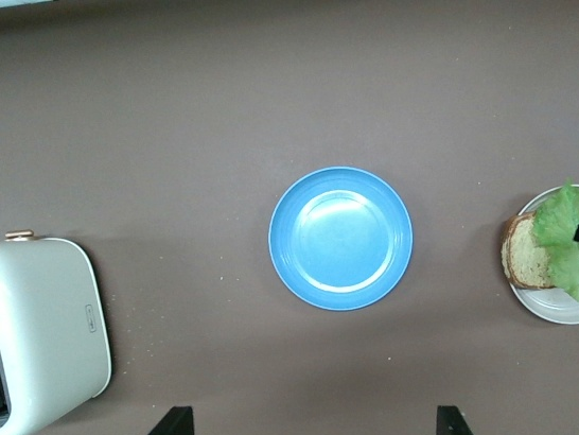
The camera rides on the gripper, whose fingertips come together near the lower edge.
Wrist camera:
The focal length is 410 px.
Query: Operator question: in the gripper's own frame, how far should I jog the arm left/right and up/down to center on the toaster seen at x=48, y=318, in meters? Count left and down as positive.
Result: [+0.330, +0.033]
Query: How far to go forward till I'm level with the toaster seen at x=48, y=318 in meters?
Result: 0.303
